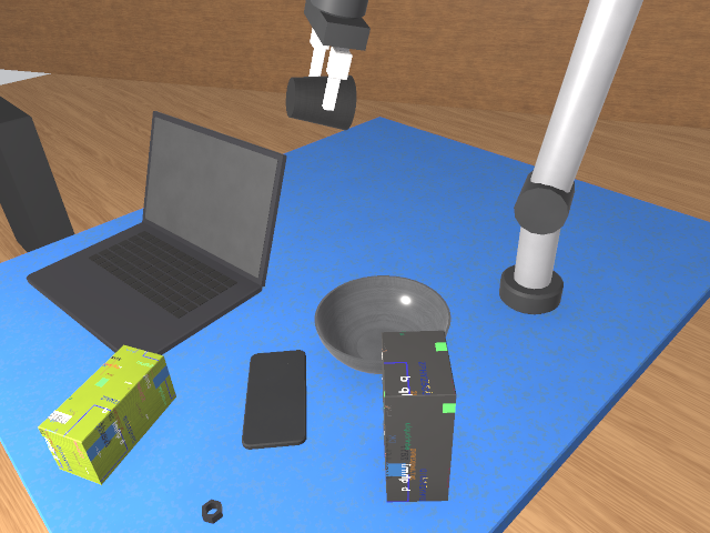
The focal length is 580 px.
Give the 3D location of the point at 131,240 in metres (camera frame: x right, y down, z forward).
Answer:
(-0.397, -0.046, 1.026)

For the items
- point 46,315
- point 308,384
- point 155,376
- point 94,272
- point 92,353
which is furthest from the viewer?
point 94,272

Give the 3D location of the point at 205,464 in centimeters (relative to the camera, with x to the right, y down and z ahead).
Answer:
(-16.6, 22.0, 64.3)

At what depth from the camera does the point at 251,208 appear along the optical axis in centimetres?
89.1

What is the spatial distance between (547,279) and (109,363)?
587 mm

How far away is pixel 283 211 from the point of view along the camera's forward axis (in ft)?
3.66

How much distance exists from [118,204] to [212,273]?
1.86m

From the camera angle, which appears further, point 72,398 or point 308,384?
point 308,384

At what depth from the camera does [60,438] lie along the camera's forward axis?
599 millimetres

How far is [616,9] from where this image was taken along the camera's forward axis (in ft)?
1.97

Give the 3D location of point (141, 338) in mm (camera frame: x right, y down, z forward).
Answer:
(-298, 100, 807)

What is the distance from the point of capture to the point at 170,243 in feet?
3.32

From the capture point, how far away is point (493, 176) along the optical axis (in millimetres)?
1205

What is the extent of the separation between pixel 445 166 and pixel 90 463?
2.982ft

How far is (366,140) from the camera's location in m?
1.39

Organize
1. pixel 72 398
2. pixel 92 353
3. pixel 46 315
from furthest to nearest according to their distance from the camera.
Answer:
pixel 46 315
pixel 92 353
pixel 72 398

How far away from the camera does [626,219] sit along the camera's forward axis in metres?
1.04

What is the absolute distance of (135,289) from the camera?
0.90 meters

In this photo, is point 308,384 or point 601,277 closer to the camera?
point 308,384

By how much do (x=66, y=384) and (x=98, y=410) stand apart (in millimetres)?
169

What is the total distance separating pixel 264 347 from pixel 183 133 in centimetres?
41.3

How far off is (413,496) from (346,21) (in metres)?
0.56
